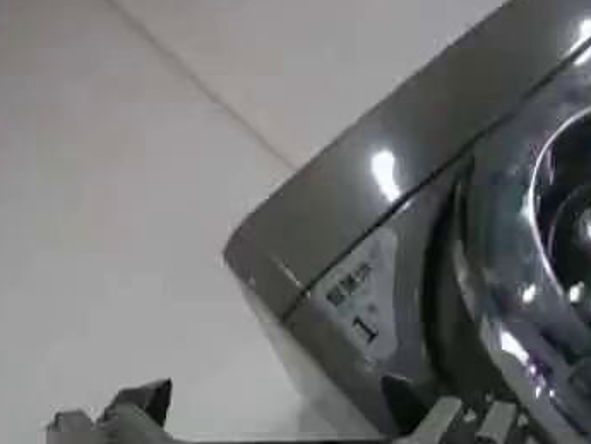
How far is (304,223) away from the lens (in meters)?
0.706

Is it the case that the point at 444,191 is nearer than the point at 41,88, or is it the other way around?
the point at 444,191

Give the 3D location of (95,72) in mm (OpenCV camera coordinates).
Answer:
(-718, -531, 1995)

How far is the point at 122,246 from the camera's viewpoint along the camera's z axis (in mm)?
1587

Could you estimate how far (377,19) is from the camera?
196.6cm

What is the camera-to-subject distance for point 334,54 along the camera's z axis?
190.2cm

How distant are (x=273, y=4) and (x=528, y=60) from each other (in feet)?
4.703

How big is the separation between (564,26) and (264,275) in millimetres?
560

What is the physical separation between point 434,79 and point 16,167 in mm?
1486

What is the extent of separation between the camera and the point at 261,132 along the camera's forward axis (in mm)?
1757

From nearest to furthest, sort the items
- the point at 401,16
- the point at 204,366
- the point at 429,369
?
the point at 429,369
the point at 204,366
the point at 401,16

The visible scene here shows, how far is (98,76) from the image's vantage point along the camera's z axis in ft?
6.519

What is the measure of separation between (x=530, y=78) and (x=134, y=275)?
43.63 inches

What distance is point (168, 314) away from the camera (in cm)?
145.1

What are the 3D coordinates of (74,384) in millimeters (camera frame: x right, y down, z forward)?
(-561, 412, 1369)

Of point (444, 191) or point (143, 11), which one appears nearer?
point (444, 191)

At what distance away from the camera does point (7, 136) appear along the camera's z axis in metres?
1.878

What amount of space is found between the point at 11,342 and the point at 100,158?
2.077 feet

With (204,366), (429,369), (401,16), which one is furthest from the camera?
(401,16)

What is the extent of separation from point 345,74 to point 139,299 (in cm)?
95.5

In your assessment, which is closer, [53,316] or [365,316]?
[365,316]

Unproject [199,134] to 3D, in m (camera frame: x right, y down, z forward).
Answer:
(-0.306, -0.274, 1.782)

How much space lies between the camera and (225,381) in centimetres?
133.6
